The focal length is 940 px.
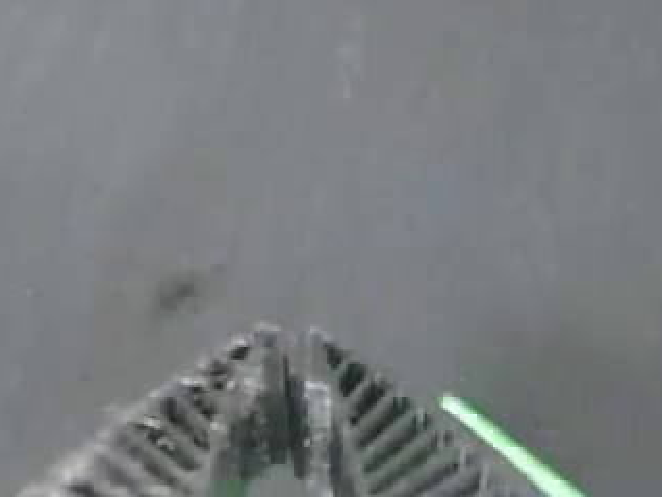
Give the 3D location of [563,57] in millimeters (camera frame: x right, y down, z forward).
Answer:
(50, -42, 204)

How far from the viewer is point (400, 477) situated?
0.101m

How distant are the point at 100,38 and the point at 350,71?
0.181 feet

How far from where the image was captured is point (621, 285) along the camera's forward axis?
7.53 inches

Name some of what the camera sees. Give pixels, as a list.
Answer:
- small block (527,471)

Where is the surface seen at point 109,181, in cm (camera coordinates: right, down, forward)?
(-4.6, -1.4, 19.9)

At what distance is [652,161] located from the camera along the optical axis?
197mm

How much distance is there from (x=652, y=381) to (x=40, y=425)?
4.73 inches

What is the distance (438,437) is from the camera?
0.105 m

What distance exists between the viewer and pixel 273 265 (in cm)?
19.4

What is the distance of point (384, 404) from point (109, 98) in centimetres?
11.8

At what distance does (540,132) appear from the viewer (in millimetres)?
200

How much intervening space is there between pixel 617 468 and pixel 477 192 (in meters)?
0.061

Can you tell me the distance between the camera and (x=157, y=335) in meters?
0.191

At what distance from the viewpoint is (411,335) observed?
0.190m
